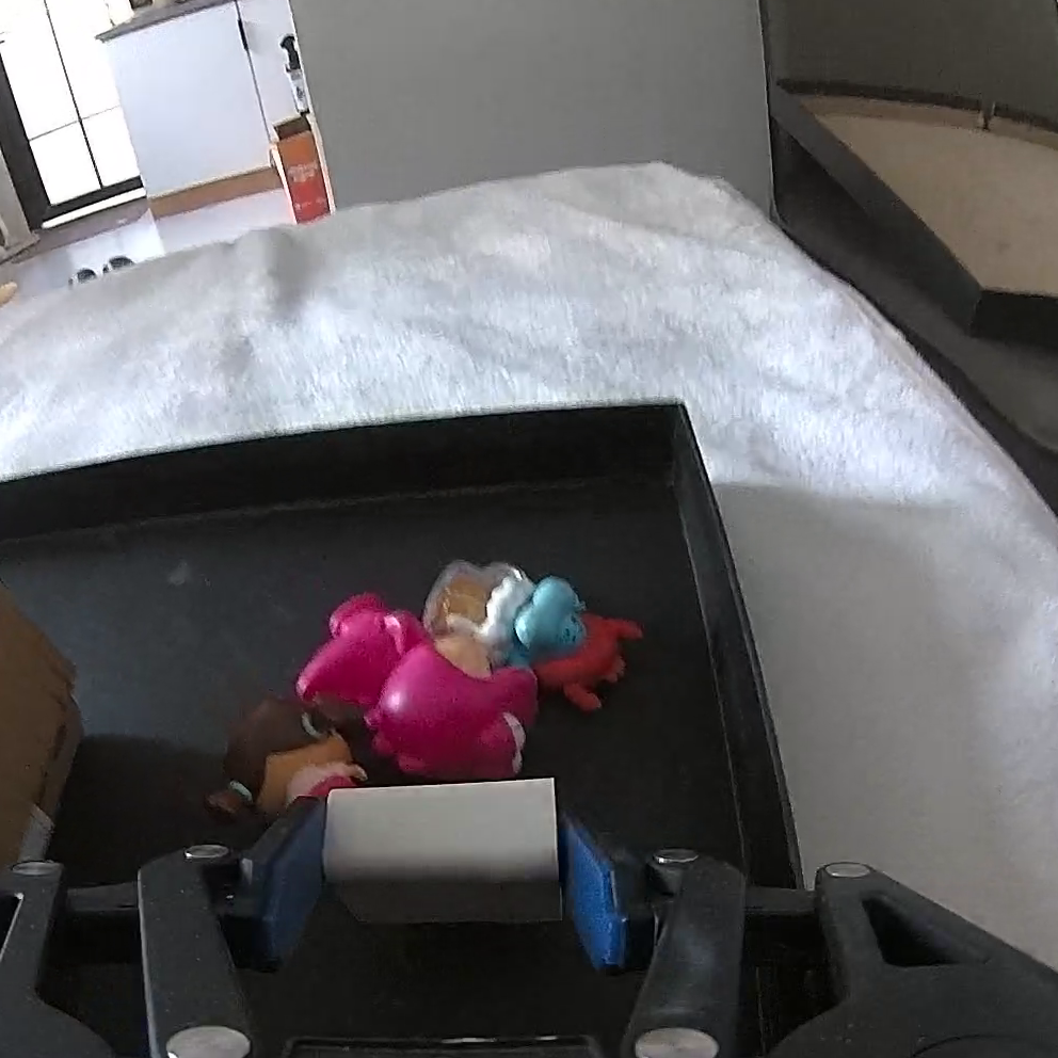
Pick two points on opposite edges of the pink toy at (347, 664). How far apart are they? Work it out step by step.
Actual size ≈ 3.2 cm
Edge pixels: (315, 702), (395, 611)
Size in the image = √((395 - 315)² + (702 - 611)²) = 121 px
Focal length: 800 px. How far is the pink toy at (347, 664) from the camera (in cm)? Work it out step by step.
Depth = focal length × actual size / size in the image = 800 × 3.2 / 121 = 21.2 cm
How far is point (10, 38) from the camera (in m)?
2.060
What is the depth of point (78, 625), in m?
0.268
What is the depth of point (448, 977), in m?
0.168
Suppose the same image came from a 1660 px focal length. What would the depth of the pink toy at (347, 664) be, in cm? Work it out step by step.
Depth = focal length × actual size / size in the image = 1660 × 3.2 / 121 = 43.9 cm
